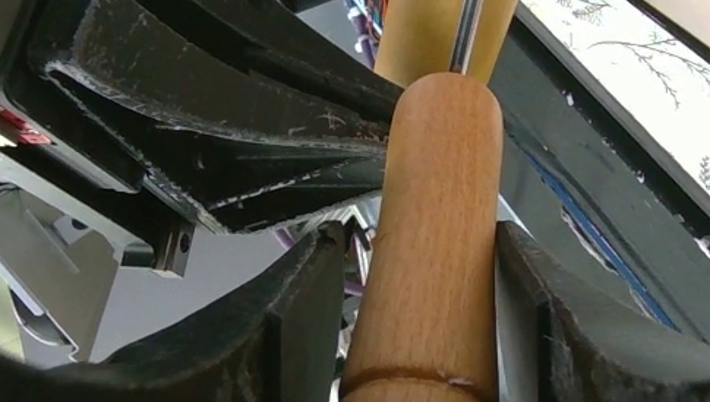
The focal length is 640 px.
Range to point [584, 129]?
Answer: ~284 millimeters
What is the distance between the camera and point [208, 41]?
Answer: ~158 millimeters
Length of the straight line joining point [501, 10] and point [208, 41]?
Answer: ~84 millimeters
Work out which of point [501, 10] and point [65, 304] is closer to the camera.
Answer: Point [501, 10]
